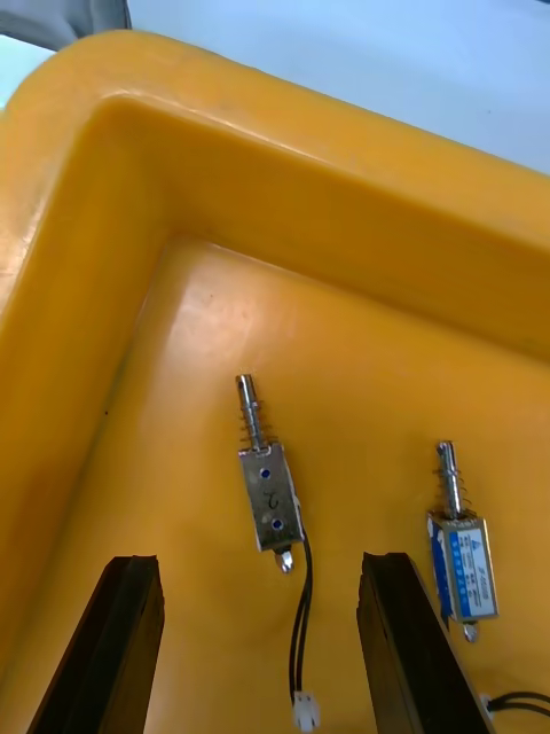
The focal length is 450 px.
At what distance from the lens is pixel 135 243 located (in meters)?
0.14

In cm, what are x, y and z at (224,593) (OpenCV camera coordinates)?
(-1.3, 7.9, 14.9)

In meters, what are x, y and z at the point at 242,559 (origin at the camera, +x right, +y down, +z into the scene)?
(-0.007, 0.068, 0.150)

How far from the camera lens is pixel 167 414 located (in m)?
0.15

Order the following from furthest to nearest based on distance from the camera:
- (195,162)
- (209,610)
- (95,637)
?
(209,610), (195,162), (95,637)

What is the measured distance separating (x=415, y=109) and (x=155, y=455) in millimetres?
156

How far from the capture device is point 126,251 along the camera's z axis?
133mm

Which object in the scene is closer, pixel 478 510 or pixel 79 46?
pixel 79 46

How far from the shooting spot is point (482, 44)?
6.60 inches

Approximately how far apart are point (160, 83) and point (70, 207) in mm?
33

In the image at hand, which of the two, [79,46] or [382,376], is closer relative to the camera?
[79,46]

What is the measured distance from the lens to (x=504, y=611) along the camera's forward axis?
0.15 meters

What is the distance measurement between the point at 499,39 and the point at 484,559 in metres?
0.19

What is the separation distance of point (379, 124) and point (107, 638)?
0.365ft

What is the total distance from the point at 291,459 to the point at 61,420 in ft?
0.24

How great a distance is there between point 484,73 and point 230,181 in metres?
0.12

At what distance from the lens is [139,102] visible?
93 mm

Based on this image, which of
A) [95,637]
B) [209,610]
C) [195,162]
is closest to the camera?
[95,637]

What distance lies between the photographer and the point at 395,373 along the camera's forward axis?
0.16 m

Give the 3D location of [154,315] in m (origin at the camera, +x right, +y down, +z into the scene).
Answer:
(-0.038, -0.014, 0.156)

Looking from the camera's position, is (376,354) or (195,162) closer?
(195,162)

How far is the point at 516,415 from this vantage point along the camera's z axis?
0.16 meters

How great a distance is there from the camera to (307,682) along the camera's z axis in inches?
5.77
